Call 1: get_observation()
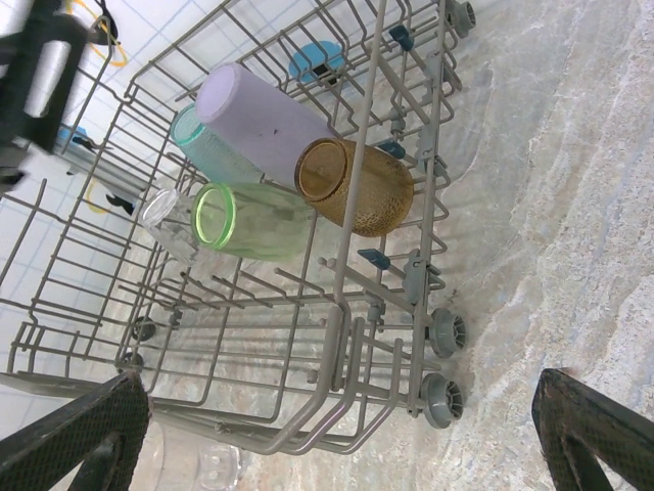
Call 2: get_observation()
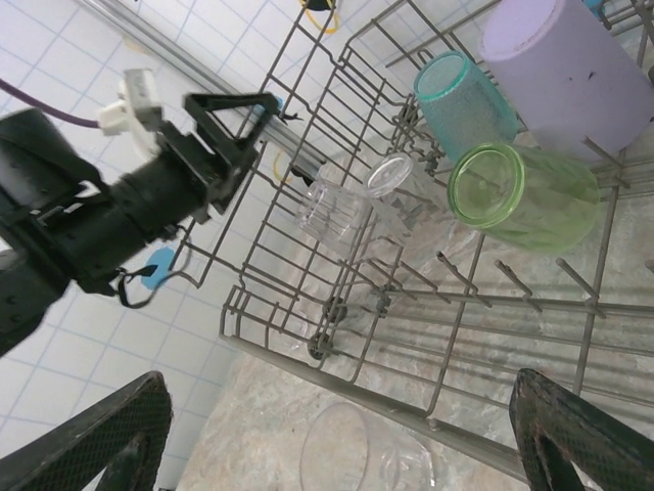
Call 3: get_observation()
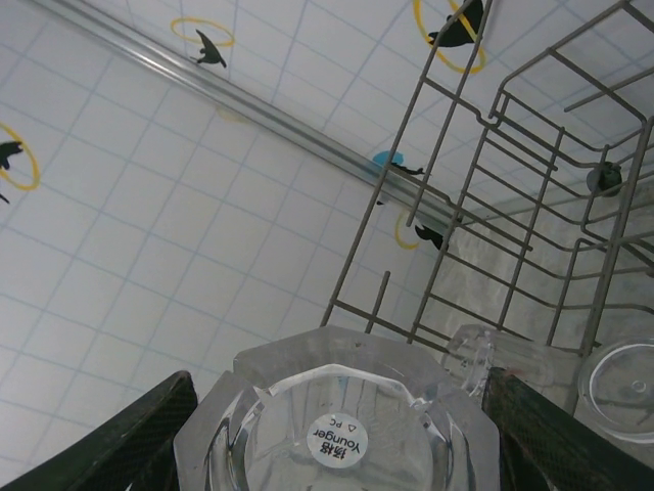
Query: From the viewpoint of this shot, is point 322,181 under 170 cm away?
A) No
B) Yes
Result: B)
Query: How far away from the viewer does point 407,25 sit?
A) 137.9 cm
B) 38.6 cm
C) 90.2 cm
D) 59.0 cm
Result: B)
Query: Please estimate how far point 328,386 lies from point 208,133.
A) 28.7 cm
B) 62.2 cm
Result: B)
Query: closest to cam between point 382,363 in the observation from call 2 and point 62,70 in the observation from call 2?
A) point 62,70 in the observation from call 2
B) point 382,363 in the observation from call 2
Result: B)
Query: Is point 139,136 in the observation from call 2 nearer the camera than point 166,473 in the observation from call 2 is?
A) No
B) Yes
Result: B)
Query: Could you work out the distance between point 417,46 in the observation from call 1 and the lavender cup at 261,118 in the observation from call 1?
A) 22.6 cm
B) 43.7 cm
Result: A)
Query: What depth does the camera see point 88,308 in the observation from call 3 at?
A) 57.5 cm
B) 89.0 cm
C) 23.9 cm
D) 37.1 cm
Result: A)
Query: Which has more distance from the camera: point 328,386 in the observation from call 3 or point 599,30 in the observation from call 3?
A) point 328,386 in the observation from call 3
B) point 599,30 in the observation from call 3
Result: B)
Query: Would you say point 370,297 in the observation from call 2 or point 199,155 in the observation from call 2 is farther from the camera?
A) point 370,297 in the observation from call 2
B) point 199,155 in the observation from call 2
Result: A)
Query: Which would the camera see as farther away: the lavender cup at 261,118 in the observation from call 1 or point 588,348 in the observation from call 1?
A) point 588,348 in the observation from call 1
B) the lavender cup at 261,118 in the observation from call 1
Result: B)
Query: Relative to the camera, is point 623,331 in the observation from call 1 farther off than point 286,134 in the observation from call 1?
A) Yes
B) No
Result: B)
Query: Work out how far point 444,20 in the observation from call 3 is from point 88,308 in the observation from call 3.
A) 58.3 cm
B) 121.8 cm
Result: A)
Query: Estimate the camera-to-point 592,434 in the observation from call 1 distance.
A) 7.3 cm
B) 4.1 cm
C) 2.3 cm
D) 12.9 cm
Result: A)
